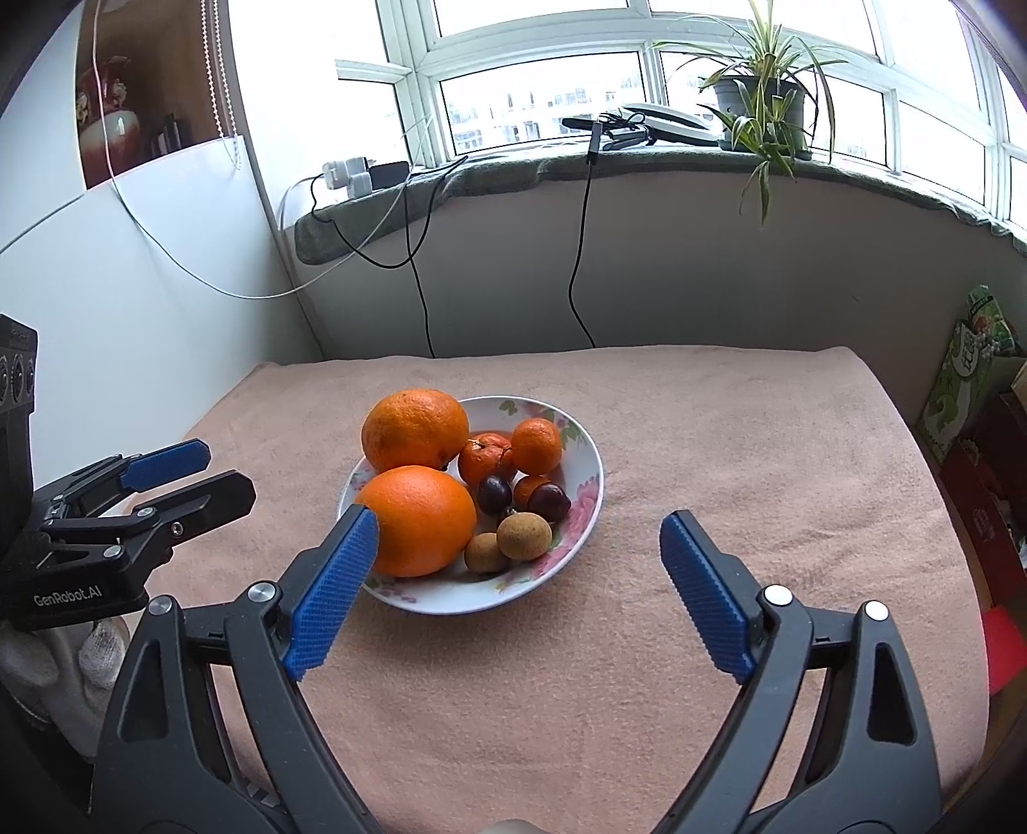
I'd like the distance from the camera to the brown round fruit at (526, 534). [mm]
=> about 193 mm
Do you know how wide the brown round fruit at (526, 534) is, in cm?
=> about 2.8 cm
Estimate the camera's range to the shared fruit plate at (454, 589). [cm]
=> about 19.8 cm
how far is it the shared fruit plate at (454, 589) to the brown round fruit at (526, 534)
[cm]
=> about 5.3 cm
